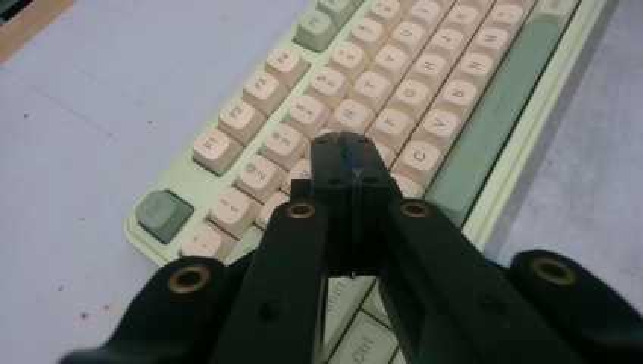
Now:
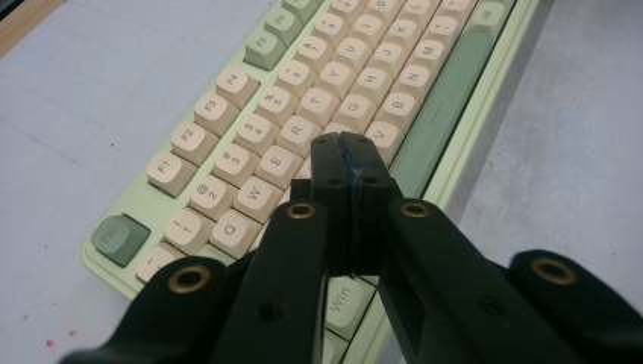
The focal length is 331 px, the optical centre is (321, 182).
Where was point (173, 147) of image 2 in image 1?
[221, 124]
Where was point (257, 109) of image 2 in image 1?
[307, 90]
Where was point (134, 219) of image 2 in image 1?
[177, 195]
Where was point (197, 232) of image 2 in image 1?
[245, 213]
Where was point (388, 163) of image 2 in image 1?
[445, 153]
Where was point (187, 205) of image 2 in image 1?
[232, 184]
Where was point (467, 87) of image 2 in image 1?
[533, 78]
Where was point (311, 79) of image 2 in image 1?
[365, 62]
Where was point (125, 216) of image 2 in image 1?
[168, 191]
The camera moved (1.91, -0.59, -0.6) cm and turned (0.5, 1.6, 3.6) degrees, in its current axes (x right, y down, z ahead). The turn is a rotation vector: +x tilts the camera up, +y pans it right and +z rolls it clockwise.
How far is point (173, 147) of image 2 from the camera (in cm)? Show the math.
In image 1: (221, 124)
Lens distortion: small
With the camera's turn undone = (221, 124) rotated by (-0.5, -1.6, -3.6) degrees = (208, 133)
Disparity in x = 208 - 173 = 35 px
Pixels from centre = 208 - 321 = -113 px
Depth = (focal length * move right - pixels from centre * move ahead) / disparity = (331 * 1.91 - (-113) * (-0.6)) / 35 = (632.21 - 67.8) / 35 = 564.41 / 35 = 16.1 cm
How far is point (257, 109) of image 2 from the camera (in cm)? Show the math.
In image 1: (307, 90)
Lens distortion: small
With the camera's turn undone = (307, 90) rotated by (-0.5, -1.6, -3.6) degrees = (292, 94)
Disparity in x = 292 - 257 = 35 px
Pixels from centre = 292 - 321 = -29 px
Depth = (focal length * move right - pixels from centre * move ahead) / disparity = (331 * 1.91 - (-29) * (-0.6)) / 35 = (632.21 - 17.4) / 35 = 614.81 / 35 = 17.6 cm
